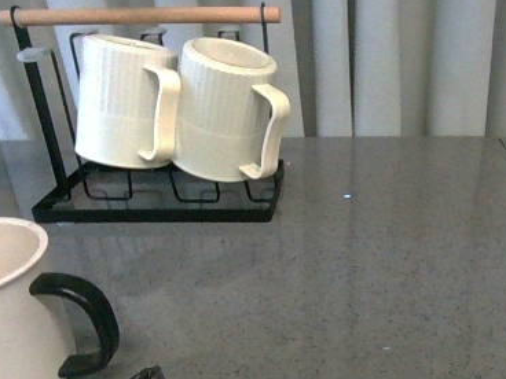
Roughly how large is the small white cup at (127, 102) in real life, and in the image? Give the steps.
Physical span ≈ 10.2 cm
Edge pixels: (123, 168), (132, 40)
Span in the image = √((132 − 123)² + (168 − 40)²) = 128 px
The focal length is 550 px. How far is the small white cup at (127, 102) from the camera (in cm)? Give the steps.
Depth = focal length × physical span / span in the image = 550 × 10.2 / 128 = 43.8 cm
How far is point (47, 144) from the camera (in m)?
0.54
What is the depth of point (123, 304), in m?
0.40
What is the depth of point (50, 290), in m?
0.28
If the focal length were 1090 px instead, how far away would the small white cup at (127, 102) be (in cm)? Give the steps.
Depth = focal length × physical span / span in the image = 1090 × 10.2 / 128 = 86.9 cm
